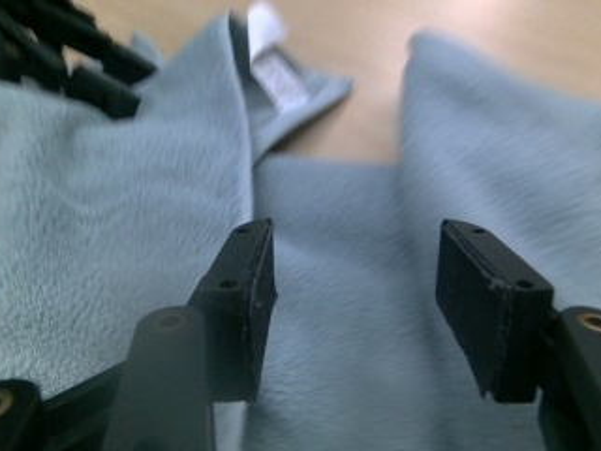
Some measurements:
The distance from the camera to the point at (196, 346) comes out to 0.063 metres.
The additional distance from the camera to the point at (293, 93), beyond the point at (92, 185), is 0.068 metres.
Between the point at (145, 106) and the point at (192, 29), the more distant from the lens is the point at (192, 29).
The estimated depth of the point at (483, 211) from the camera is 0.192 metres.
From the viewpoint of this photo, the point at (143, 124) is 0.243 metres away.
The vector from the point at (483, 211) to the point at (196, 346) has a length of 0.168 metres.
